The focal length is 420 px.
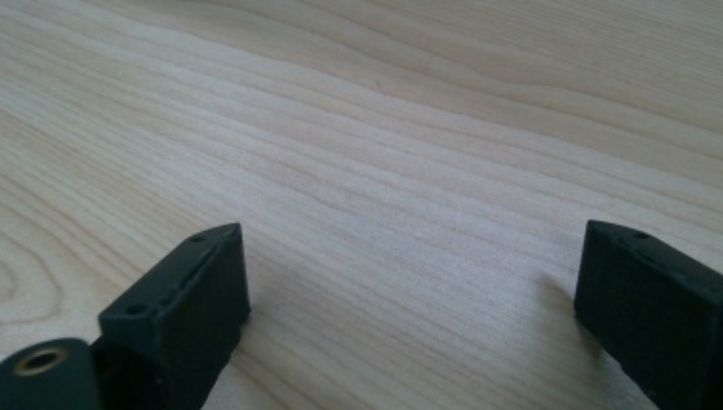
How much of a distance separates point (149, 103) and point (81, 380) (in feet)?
0.353

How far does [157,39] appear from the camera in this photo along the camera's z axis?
0.505ft

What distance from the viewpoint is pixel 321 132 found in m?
0.130

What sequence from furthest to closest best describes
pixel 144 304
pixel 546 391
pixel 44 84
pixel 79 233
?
pixel 44 84, pixel 79 233, pixel 546 391, pixel 144 304

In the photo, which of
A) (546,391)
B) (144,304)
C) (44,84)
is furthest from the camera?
(44,84)

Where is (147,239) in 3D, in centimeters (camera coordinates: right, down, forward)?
(-5.8, 0.9, 11.3)

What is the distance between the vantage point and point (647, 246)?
0.071 meters

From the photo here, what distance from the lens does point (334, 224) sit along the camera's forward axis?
0.374ft

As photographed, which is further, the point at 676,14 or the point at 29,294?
the point at 676,14

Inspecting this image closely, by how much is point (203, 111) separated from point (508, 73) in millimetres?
103

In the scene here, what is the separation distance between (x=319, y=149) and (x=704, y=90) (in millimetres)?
130

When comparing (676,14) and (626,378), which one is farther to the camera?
(676,14)

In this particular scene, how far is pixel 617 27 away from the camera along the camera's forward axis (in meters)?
0.151

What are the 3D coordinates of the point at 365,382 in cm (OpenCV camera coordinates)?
(0.1, 4.0, 9.4)

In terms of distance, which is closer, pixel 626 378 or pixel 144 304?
pixel 144 304

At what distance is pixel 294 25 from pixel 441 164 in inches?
3.16

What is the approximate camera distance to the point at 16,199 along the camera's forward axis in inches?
4.77

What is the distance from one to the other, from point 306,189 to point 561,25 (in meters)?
0.115

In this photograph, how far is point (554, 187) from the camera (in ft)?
0.386

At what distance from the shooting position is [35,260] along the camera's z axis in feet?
0.365

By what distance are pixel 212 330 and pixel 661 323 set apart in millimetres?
75

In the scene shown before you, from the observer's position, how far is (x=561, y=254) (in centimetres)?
10.7

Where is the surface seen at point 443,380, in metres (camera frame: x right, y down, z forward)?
(0.019, 0.040, 0.093)
